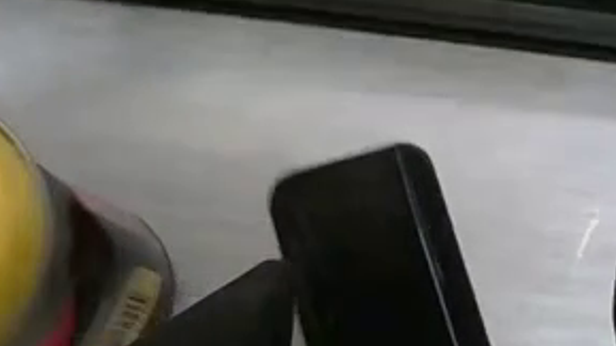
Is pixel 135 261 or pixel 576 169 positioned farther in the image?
pixel 576 169

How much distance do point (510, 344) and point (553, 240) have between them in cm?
3.4

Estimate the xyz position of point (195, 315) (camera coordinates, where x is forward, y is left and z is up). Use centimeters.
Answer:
(8.5, 1.3, -1.7)

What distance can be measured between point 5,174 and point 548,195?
6.06 inches

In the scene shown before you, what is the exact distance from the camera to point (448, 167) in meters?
0.208

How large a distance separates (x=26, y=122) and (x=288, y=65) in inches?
3.14

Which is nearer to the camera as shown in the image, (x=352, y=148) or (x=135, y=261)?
(x=135, y=261)

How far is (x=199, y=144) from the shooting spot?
214 millimetres

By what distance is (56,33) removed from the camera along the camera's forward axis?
8.83 inches

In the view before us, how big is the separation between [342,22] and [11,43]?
0.101 meters

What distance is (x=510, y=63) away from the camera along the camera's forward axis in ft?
0.705

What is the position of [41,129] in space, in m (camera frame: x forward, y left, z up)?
(0.217, 0.078, 0.013)

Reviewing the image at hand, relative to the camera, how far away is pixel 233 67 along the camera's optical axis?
21.9cm

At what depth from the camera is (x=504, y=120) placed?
8.30 inches

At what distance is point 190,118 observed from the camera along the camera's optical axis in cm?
21.6

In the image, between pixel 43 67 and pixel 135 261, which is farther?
pixel 43 67

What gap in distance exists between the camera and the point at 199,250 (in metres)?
0.206
